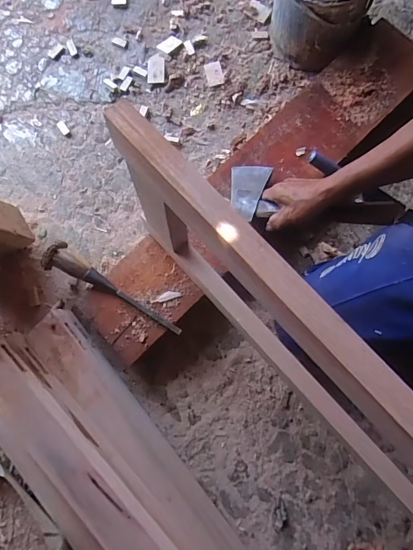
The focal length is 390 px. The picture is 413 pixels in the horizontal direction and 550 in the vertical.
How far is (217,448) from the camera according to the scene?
0.728 meters

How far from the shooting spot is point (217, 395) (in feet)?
2.450

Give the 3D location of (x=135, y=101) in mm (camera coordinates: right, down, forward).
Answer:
(-153, -379, 818)

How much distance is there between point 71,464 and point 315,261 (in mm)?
544

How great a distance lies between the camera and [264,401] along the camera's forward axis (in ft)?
2.420

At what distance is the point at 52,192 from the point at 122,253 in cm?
19.5

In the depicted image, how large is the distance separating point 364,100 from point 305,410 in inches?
23.54

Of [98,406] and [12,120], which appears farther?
[12,120]

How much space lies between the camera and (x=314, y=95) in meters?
0.726

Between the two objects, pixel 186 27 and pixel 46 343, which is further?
pixel 186 27

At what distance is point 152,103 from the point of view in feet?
2.668

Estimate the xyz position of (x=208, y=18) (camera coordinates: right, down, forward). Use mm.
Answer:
(4, -577, 828)

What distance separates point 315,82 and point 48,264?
61.2cm

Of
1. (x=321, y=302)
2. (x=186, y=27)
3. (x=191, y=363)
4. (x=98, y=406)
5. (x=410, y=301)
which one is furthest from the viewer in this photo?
(x=186, y=27)

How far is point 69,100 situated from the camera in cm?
82.2

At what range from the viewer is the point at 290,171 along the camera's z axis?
2.340 ft

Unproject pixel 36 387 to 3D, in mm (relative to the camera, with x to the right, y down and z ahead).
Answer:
(-276, 180, 647)

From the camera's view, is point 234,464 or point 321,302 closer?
point 321,302

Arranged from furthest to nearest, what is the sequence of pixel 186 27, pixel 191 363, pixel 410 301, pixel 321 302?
pixel 186 27
pixel 191 363
pixel 410 301
pixel 321 302

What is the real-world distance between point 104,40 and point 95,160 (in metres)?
0.285

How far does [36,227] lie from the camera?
785 millimetres

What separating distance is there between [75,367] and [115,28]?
0.729 metres

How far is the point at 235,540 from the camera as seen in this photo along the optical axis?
68.2 cm
